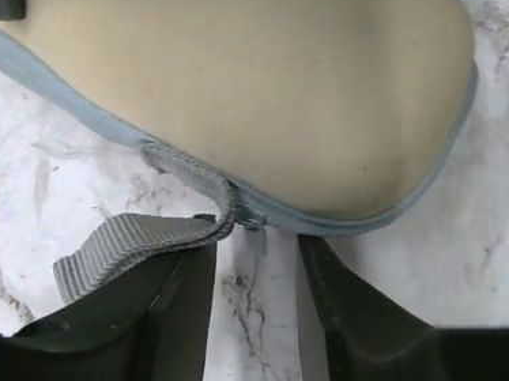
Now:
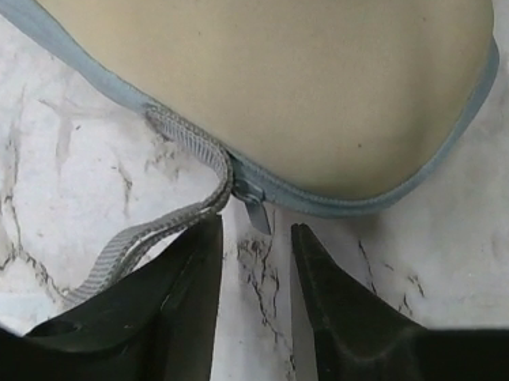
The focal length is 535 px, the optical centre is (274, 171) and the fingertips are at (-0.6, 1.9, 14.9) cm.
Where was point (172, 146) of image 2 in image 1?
[157, 183]
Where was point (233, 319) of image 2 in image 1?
[219, 351]
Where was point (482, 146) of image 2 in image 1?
[452, 179]
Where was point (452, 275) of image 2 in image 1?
[429, 302]
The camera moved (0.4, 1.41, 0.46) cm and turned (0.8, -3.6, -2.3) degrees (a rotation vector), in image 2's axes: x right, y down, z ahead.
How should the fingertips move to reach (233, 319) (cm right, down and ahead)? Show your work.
Match in image 1: (219, 351)
Lens distortion: small
With the camera's turn undone = (219, 351) rotated by (-0.8, 3.6, 2.3) degrees = (245, 357)
Shift in y = 357 - 319 = 38 px
Pixels from centre = 357 - 171 = 186 px
Depth = (focal length × move down - pixels from centre × move ahead) / shift = (535 × 1.41 - 186 × 0.46) / 38 = (754.35 - 85.56) / 38 = 668.79 / 38 = 17.6 cm
Right of the camera = (x - centre x) × depth / focal length = (233 - 274) × 17.6 / 535 = -1.3 cm
Down from the camera = (y - centre y) × depth / focal length = (319 - 171) × 17.6 / 535 = 4.9 cm
From the fingertips = (right, down, depth) - fingertips = (-1.3, 4.9, 17.6) - (-0.6, 1.9, 14.9) = (-0.7, 3.0, 2.7) cm
Would closing now pinch that exact spot? no
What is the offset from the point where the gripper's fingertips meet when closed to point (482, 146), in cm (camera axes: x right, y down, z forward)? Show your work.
Match in image 1: (452, 179)
Lens distortion: small
With the camera's turn undone = (452, 179) rotated by (-0.8, 3.6, 2.3) degrees = (490, 195)
Shift in y = 195 - 146 = 49 px
Pixels from centre = 195 - 171 = 24 px
Depth = (focal length × move down - pixels from centre × move ahead) / shift = (535 × 1.41 - 24 × 0.46) / 49 = (754.35 - 11.04) / 49 = 743.31 / 49 = 15.2 cm
Right of the camera = (x - centre x) × depth / focal length = (482 - 274) × 15.2 / 535 = 5.9 cm
Down from the camera = (y - centre y) × depth / focal length = (146 - 171) × 15.2 / 535 = -0.7 cm
From the fingertips = (right, down, depth) - fingertips = (5.9, -0.7, 15.2) - (-0.6, 1.9, 14.9) = (6.5, -2.6, 0.3) cm
Would closing now pinch that exact spot? no
